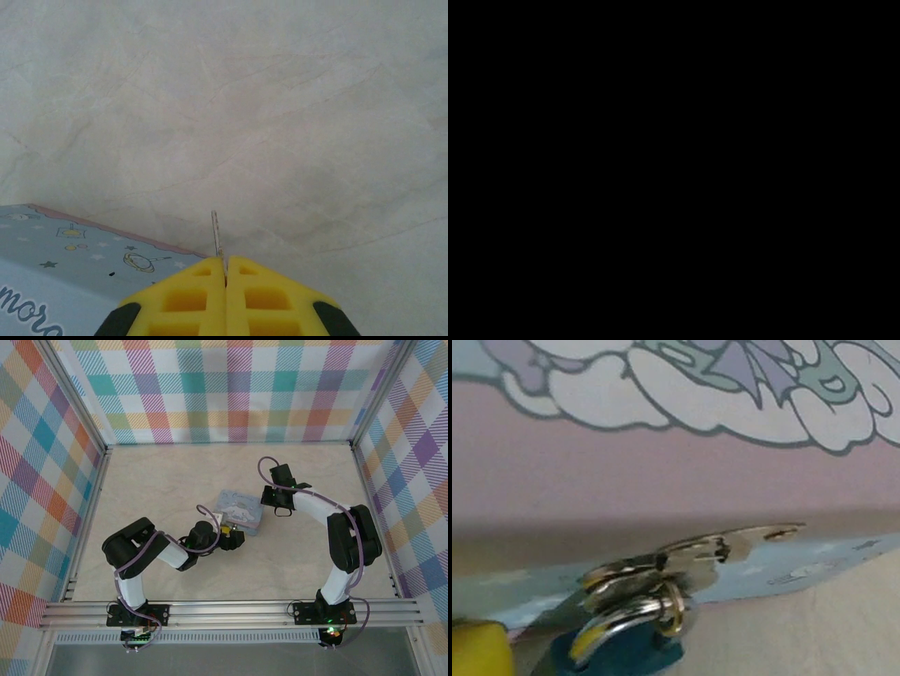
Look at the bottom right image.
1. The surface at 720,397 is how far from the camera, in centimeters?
6.6 cm.
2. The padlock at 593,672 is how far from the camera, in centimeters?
9.6 cm.
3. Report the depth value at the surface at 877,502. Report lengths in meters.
0.075 m.
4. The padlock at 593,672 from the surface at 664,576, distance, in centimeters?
2.4 cm.
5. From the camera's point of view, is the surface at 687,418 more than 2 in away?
Yes.
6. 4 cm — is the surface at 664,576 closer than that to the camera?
No.
